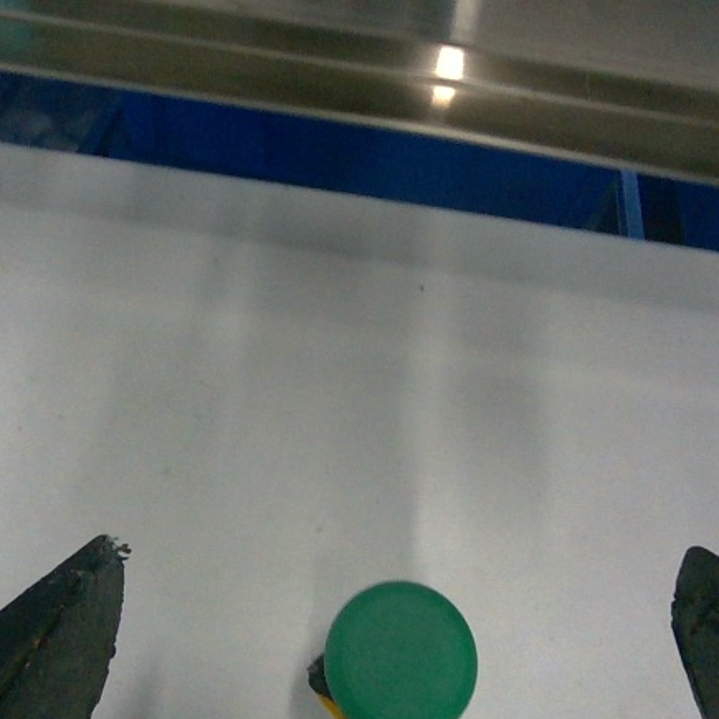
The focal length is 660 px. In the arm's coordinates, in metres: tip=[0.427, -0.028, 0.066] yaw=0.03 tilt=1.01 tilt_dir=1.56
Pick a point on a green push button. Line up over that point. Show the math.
Green push button: pixel (400, 660)
Going straight down, the gripper lands at: (353, 628)
Offset right in the image: about 0.012 m
Offset up in the image: about -0.007 m
Image right, in the arm's axes = (cos(yaw), sin(yaw)) = (cos(0.03), sin(0.03)) = (1.000, 0.030)
Image up, in the arm's axes = (-sin(yaw), cos(yaw)) = (-0.030, 1.000)
Move = offset right * image right + offset up * image up = 0.012 * (1.000, 0.030) + (-0.007) * (-0.030, 1.000) = (0.012, -0.007) m
Target = tip + move = (0.427, -0.028) + (0.012, -0.007) = (0.439, -0.035) m
Distance to move = sqrt(0.012^2 + (-0.007)^2) = 0.014 m
Lined up to begin with (within 0.02 m)? 0.014 < 0.02, so yes
